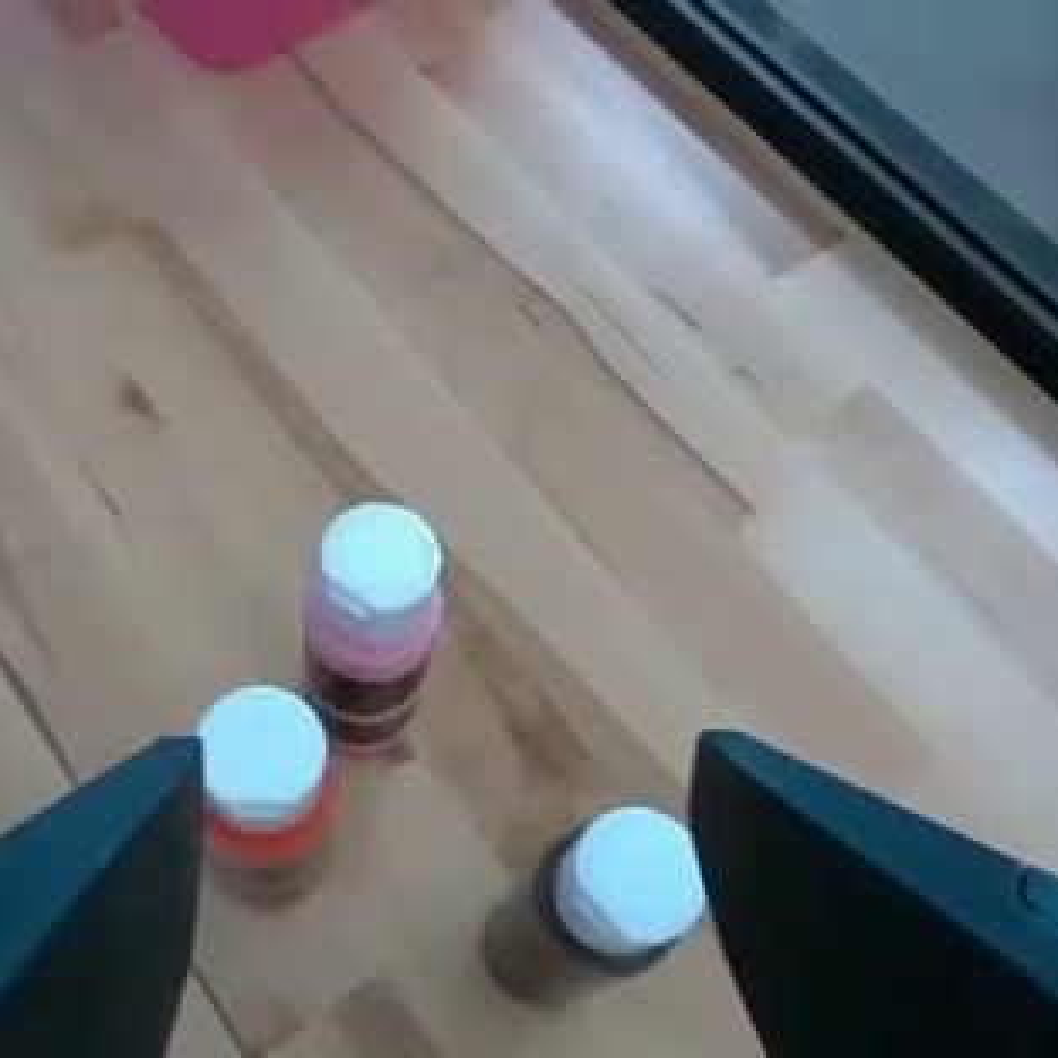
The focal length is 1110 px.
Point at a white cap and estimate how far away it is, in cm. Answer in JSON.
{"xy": [629, 869], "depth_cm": 21.7}
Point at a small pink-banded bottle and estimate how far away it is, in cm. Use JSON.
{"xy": [371, 608], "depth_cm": 23.9}
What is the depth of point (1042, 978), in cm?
6.1
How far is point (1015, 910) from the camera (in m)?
0.07
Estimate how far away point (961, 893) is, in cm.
7.1
